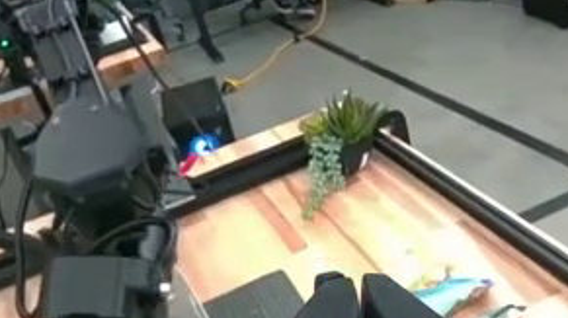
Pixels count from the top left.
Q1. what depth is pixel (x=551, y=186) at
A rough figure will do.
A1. Around 223 cm

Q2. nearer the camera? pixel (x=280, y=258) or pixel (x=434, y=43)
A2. Pixel (x=280, y=258)

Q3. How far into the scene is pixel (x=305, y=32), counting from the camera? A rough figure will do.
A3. Around 460 cm

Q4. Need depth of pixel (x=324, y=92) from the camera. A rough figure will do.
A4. Around 351 cm

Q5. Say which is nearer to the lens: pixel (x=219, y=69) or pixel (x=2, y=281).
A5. Pixel (x=2, y=281)

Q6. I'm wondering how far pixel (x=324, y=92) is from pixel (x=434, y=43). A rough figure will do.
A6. Around 80 cm

